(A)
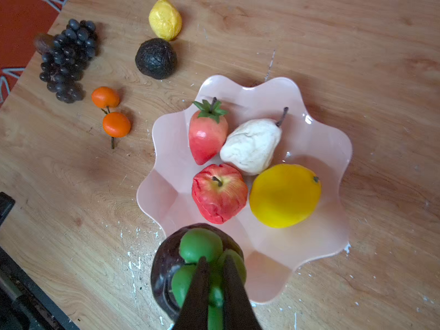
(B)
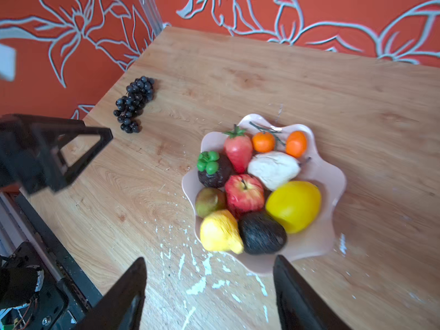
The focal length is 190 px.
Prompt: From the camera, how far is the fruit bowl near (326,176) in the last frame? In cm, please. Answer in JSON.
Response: {"result_cm": 30.3}

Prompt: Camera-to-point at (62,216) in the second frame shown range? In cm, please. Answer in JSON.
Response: {"result_cm": 42.9}

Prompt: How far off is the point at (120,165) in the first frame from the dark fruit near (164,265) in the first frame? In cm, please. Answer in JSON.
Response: {"result_cm": 26.9}

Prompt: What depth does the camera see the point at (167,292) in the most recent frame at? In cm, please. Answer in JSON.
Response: {"result_cm": 32.5}

